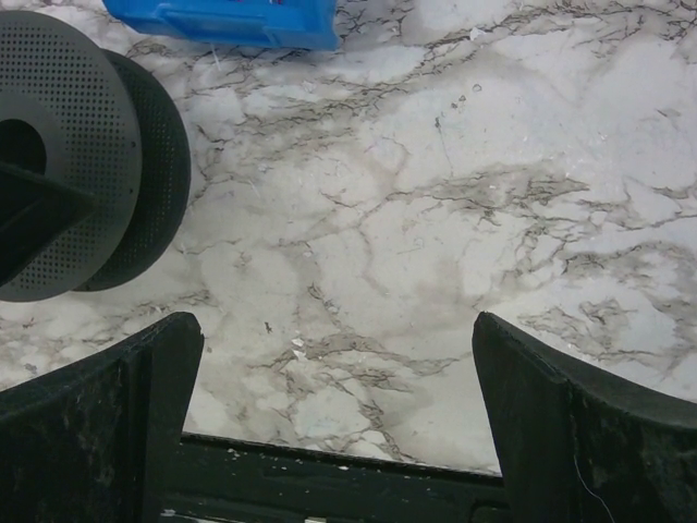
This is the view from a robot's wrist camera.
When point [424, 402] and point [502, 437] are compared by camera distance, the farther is point [424, 402].
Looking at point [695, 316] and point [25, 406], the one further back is point [695, 316].
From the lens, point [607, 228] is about 315 mm away.
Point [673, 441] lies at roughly 55 mm from the camera.
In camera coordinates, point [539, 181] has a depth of 322 mm.
